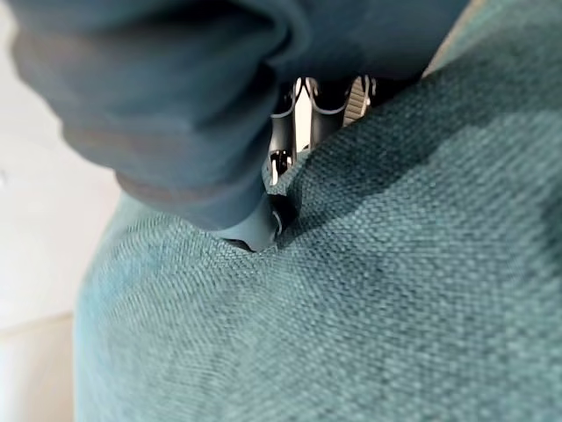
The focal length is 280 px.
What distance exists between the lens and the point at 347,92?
0.105m

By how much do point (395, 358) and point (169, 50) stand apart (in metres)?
0.076

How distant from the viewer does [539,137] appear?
61 millimetres

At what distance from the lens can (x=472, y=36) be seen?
81 mm

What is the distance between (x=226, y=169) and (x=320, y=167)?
0.046 meters

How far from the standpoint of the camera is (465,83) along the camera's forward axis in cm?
7.6

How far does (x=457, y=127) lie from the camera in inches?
2.93

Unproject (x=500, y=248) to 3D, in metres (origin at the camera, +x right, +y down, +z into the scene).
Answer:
(0.050, 0.005, 0.060)

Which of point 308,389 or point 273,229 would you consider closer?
point 308,389

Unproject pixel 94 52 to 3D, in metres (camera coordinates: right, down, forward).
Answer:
(-0.024, -0.024, 0.038)

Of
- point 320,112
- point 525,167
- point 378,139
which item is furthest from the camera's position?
point 320,112

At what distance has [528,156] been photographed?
61mm

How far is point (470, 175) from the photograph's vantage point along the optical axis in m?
0.069

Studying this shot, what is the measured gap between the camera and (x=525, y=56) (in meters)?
0.067

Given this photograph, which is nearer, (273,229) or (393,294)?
(393,294)

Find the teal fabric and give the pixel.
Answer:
(369,264)

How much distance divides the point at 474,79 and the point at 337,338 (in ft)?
0.261

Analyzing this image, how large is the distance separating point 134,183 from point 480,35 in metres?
0.103
